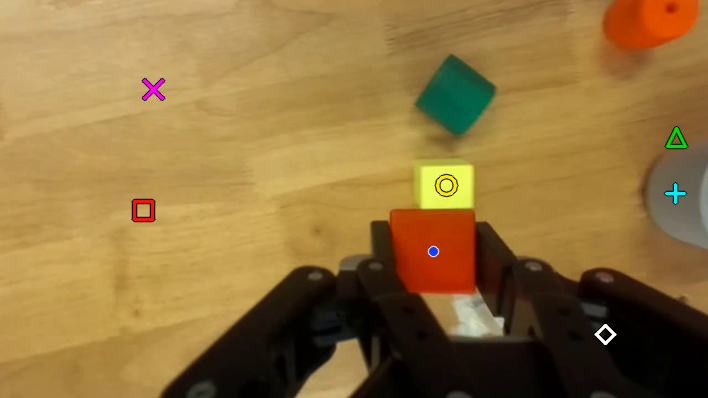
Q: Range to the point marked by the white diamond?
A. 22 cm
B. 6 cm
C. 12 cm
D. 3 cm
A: C
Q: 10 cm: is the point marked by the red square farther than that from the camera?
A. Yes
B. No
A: A
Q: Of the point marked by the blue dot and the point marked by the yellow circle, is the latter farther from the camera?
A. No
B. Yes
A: B
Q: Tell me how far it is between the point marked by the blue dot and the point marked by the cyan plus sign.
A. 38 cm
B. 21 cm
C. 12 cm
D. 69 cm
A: B
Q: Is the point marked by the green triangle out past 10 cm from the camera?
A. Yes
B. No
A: A
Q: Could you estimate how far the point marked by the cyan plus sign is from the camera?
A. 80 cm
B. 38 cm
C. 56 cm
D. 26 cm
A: D
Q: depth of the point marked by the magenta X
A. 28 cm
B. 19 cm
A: A
